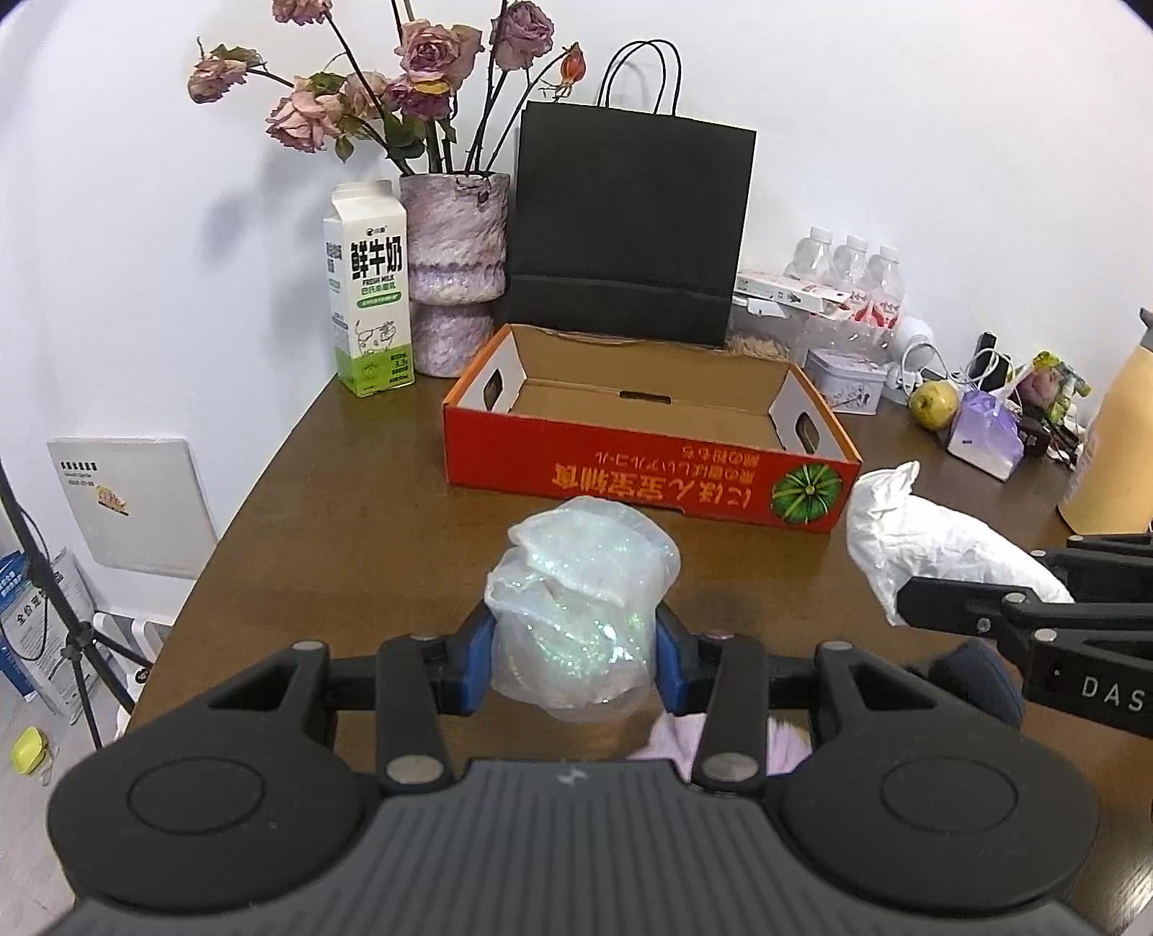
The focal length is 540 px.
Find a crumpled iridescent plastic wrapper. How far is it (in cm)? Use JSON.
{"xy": [584, 605], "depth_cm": 12.1}
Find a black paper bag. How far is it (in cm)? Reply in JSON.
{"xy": [628, 224], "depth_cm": 53.2}
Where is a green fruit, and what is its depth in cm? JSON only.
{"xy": [935, 405], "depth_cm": 59.9}
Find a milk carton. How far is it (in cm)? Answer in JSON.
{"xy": [370, 296], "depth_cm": 50.5}
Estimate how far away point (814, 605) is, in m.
0.34
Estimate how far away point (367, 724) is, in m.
0.24
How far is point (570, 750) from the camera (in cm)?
24.3
